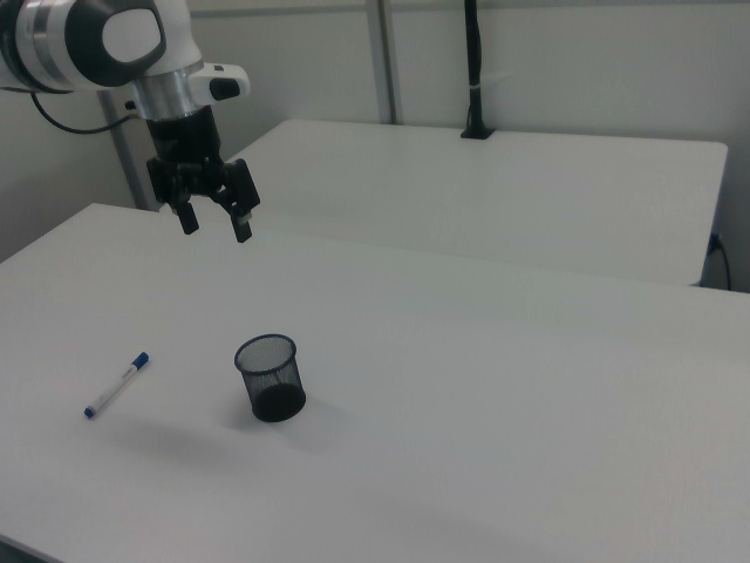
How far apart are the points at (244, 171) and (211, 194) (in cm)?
5.0
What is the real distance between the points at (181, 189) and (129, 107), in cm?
11.4
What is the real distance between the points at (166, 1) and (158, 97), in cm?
9.9
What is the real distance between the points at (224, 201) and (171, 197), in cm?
9.1
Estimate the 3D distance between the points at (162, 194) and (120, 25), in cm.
26.4
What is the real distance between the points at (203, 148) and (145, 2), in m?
0.170
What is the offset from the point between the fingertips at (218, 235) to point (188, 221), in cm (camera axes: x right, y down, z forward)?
-4.2, -1.9, 1.1
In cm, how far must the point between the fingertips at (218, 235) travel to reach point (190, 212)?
5.1
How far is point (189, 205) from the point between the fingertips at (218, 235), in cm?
5.6
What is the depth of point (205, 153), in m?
0.825
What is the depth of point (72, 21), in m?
0.656
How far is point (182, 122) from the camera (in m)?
0.807
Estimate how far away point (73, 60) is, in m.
0.667
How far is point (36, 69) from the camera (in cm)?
69.8
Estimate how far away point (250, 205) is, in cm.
84.7
